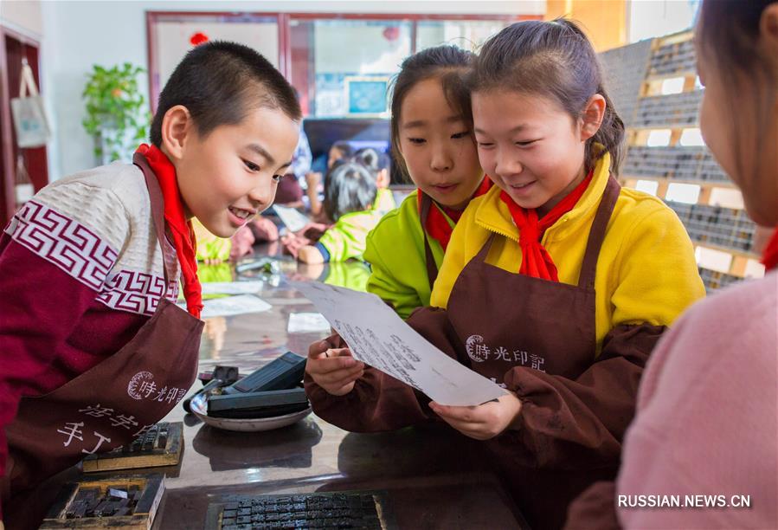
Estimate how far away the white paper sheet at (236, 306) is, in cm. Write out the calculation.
Opposite edges: (202, 312), (271, 305)
Physical size ≈ 19.1 cm
Size in the image = √((271 - 202)² + (312 - 305)²) = 69 px
Focal length ≈ 700 px
Distance from the camera = focal length × physical size / size in the image = 700 × 19.1 / 69 = 193.8 cm
